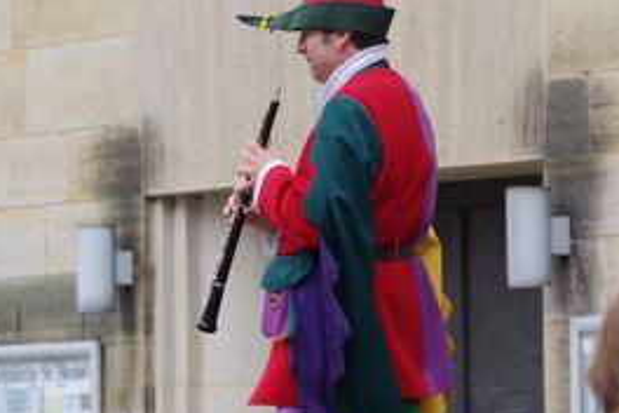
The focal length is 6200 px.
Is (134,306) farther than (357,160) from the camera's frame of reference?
Yes

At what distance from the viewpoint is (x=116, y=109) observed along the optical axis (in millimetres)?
25380

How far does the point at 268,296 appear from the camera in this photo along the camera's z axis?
51.5 ft

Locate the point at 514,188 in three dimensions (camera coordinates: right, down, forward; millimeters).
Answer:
(729, -62, 22056)

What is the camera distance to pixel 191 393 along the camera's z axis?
25.1 meters

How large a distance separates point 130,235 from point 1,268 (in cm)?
120

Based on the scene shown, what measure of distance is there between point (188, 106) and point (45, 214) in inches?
59.6

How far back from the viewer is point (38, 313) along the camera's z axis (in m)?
26.1

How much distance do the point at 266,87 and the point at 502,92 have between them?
6.13ft

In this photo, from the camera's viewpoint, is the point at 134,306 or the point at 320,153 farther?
the point at 134,306

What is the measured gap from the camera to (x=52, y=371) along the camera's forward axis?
25834mm

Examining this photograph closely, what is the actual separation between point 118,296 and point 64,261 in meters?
0.52

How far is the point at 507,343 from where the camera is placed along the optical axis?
23.6 metres

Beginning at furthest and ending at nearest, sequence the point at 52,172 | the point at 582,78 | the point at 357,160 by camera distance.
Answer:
the point at 52,172 > the point at 582,78 > the point at 357,160

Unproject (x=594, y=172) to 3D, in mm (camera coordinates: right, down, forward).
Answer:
(992, -118, 21630)

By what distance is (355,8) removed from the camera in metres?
15.5

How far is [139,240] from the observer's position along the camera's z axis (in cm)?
2531

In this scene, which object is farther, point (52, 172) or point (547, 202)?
point (52, 172)

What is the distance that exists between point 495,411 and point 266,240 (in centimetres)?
133

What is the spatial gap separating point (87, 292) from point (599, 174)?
162 inches

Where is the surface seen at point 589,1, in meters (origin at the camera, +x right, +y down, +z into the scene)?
(0.98, -0.72, 21.70)

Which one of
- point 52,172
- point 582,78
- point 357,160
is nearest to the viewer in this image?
point 357,160

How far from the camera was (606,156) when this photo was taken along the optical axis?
70.7 feet
